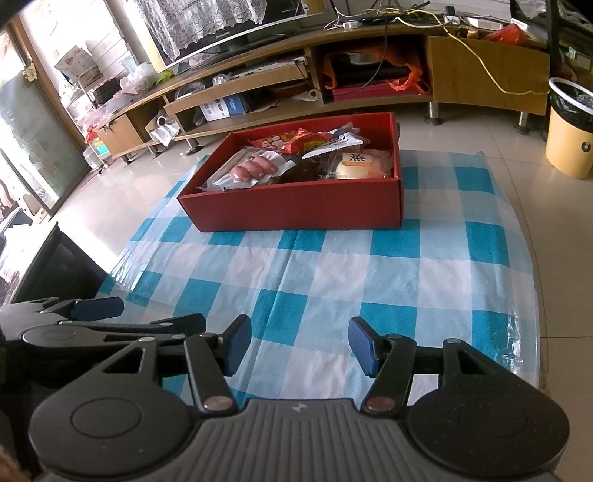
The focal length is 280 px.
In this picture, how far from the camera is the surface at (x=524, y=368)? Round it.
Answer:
Estimated at 7 inches.
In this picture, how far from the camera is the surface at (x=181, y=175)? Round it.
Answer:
Estimated at 46 inches.
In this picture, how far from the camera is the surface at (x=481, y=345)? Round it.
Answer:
Estimated at 8 inches.
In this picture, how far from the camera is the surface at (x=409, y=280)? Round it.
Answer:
Estimated at 10 inches.
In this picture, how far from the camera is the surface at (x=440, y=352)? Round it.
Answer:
Estimated at 3 inches.
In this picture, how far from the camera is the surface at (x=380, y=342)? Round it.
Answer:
Estimated at 4 inches.
